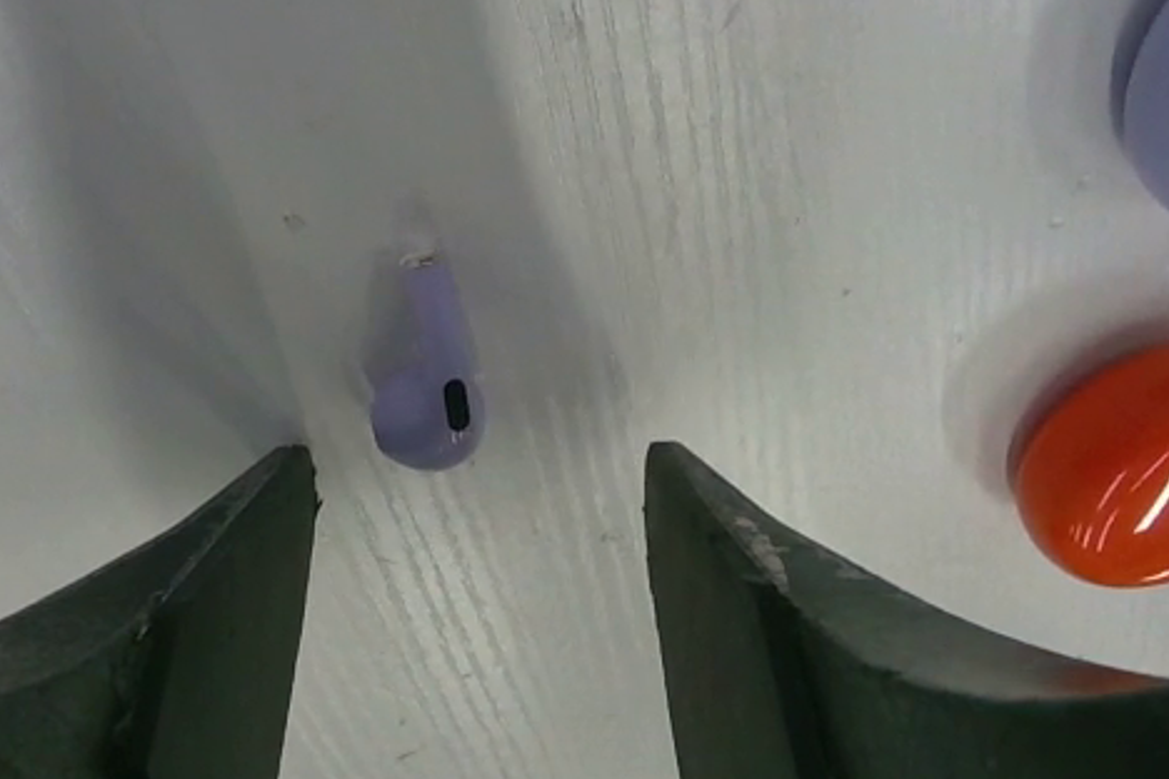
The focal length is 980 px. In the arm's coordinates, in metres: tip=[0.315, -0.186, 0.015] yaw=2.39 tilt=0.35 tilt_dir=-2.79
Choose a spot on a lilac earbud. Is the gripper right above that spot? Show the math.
Lilac earbud: pixel (428, 410)
Spot straight below the gripper: (471, 445)
Error right in the image: about -0.008 m
Error up in the image: about 0.016 m
Image right, in the arm's axes = (cos(yaw), sin(yaw)) = (cos(2.39), sin(2.39)) = (-0.731, 0.683)
Image up, in the arm's axes = (-sin(yaw), cos(yaw)) = (-0.683, -0.731)
Move = error right * image right + error up * image up = -0.008 * (-0.731, 0.683) + 0.016 * (-0.683, -0.731) = (-0.005, -0.017) m
Goal = tip + move = (0.315, -0.186) + (-0.005, -0.017) = (0.310, -0.203) m
Length of the move = sqrt((-0.005)^2 + (-0.017)^2) = 0.018 m
Lined up (within 0.02 m)? 0.018 < 0.02, so yes
